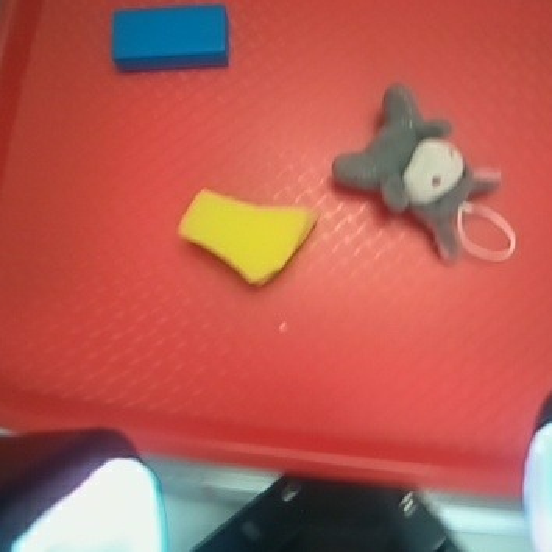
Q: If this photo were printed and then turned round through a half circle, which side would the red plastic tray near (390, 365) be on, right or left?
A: Left.
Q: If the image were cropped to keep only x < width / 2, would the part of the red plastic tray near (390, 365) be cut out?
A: Yes.
